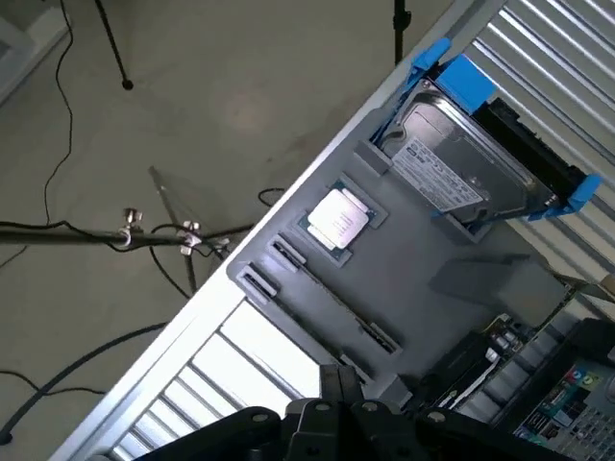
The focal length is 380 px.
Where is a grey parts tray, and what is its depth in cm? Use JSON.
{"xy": [452, 316], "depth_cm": 33.8}
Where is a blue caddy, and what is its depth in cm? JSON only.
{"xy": [470, 158], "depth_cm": 21.8}
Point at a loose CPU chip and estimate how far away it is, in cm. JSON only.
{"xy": [339, 220], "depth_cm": 32.8}
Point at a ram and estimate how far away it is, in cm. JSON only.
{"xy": [331, 294], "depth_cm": 32.4}
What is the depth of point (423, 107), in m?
0.212
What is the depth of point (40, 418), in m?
1.201
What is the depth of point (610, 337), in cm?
29.7
